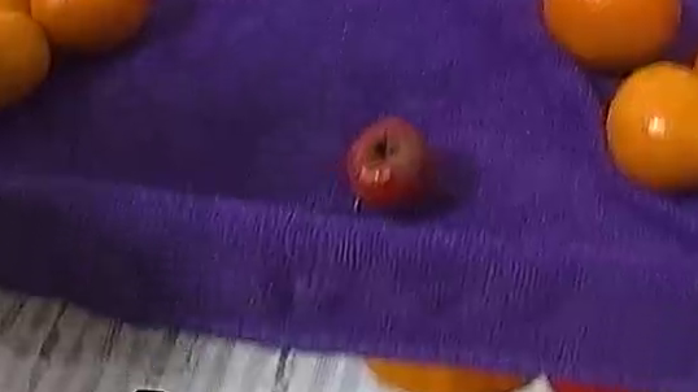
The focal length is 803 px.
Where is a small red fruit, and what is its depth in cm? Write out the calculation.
Pixel: (385, 161)
Endpoints: (349, 182), (429, 150)
Size in the image = sqrt((429 - 349)**2 + (182 - 150)**2) = 86 px
Real size ~ 2.1 cm
Distance from the camera = focal length * real size / size in the image = 803 * 2.1 / 86 = 19.6 cm
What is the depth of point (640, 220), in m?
0.202
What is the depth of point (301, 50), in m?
0.253
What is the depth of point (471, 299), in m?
0.170
